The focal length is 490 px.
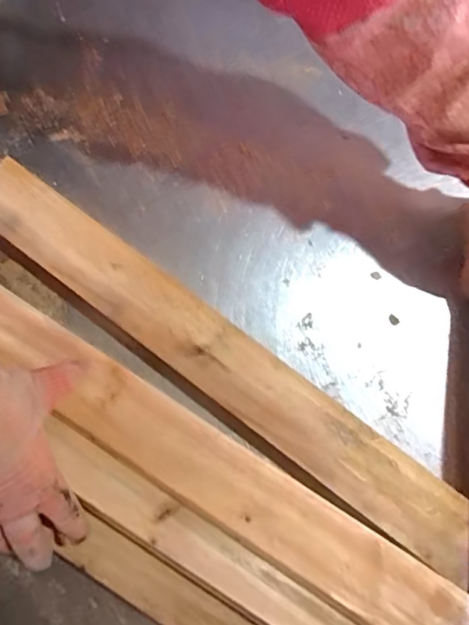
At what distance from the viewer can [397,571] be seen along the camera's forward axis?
0.405 m

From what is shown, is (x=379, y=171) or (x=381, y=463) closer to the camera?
(x=381, y=463)

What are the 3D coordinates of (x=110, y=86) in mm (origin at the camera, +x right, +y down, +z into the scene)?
(-120, -221, 437)

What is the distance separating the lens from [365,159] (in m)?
0.463

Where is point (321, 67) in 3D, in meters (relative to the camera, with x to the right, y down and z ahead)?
(0.083, -0.238, 0.453)

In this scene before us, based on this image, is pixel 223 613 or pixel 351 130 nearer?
pixel 223 613

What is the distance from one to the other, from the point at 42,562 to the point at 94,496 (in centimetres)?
6.4

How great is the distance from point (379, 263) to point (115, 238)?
9.44 inches

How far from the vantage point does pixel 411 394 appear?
442mm

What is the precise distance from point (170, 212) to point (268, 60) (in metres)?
0.183

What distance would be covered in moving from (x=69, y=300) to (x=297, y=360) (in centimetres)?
20.5

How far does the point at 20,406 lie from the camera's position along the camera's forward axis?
0.327 m

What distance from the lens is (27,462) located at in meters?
0.323

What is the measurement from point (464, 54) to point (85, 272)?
30.7 centimetres

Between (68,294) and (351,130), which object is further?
(351,130)

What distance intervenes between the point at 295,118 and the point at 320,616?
1.336 ft

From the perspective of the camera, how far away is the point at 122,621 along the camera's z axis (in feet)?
1.327

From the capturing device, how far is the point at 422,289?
1.510ft

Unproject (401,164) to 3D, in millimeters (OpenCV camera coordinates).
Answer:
(156, -143, 465)

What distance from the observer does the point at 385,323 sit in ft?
1.483

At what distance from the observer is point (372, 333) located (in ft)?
1.476
